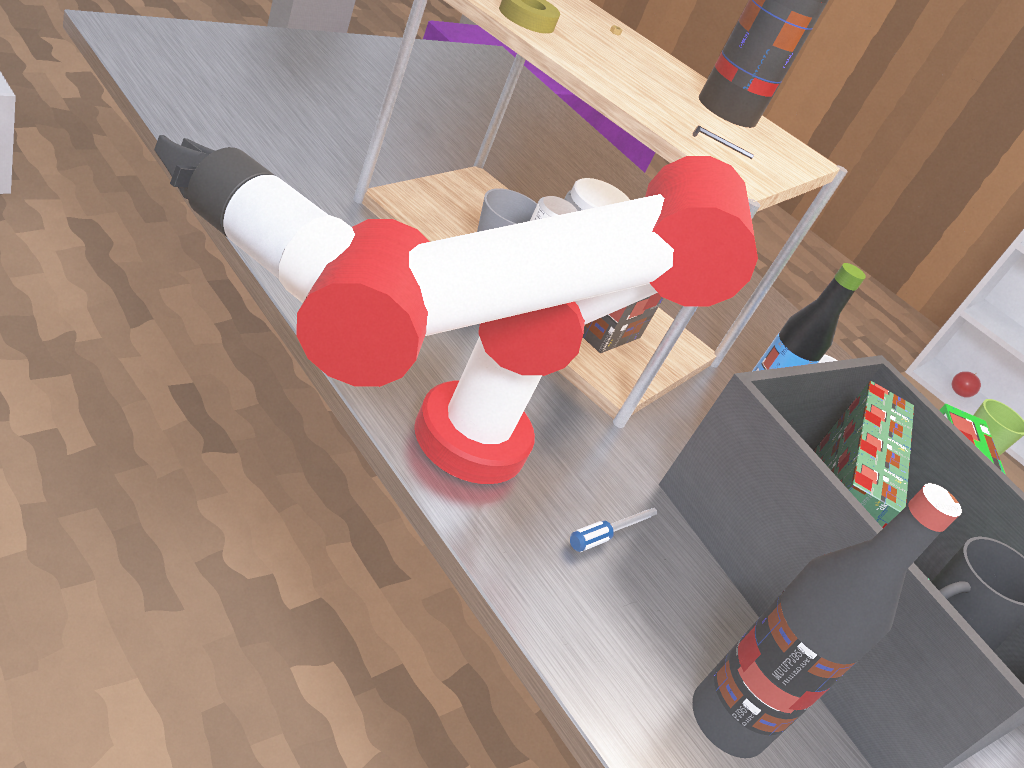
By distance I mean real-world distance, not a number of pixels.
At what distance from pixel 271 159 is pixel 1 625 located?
733 millimetres

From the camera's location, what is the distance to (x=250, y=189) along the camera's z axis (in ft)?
2.469

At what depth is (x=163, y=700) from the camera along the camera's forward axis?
1287 millimetres

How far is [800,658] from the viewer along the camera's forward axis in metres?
0.731

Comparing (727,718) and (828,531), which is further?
(828,531)

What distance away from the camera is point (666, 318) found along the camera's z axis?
129.4 cm

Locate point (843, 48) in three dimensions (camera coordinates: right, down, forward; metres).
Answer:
(1.126, -1.140, 3.195)

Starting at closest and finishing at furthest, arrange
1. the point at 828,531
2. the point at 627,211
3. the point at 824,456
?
1. the point at 627,211
2. the point at 828,531
3. the point at 824,456

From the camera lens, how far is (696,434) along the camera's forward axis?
99.5 centimetres

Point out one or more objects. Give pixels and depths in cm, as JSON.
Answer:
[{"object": "bottle", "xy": [816, 631], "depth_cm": 71.4}, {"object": "screwdriver", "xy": [604, 531], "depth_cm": 92.9}]

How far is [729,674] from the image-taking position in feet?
2.597

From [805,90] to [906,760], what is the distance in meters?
2.922

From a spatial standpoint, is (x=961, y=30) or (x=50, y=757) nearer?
(x=50, y=757)

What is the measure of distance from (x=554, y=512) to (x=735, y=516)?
0.186 m

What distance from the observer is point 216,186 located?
760 mm

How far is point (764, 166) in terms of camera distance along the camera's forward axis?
1.007m

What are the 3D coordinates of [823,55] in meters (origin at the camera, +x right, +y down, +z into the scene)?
(1.075, -1.134, 3.246)

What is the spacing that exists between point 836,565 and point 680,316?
363mm
